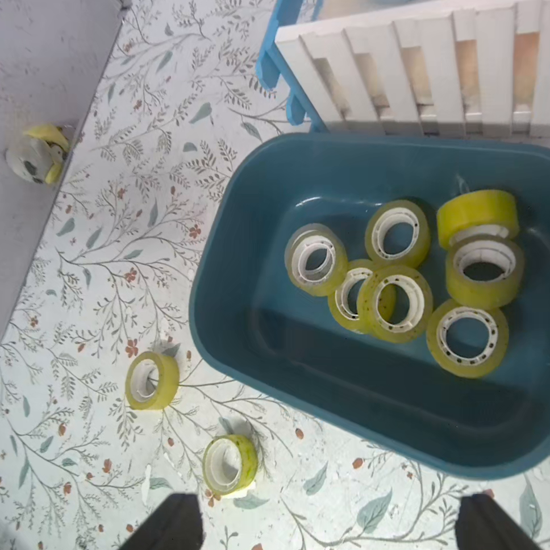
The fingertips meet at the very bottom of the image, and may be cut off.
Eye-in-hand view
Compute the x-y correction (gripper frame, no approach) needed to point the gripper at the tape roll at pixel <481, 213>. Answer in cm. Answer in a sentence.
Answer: To line the gripper up with the tape roll at pixel <481, 213> in its own frame, it should move 8.9 cm right and 3.1 cm up.
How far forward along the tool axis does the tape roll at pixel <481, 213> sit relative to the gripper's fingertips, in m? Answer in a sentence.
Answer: The gripper's remaining advance to be level with the tape roll at pixel <481, 213> is 0.159 m.
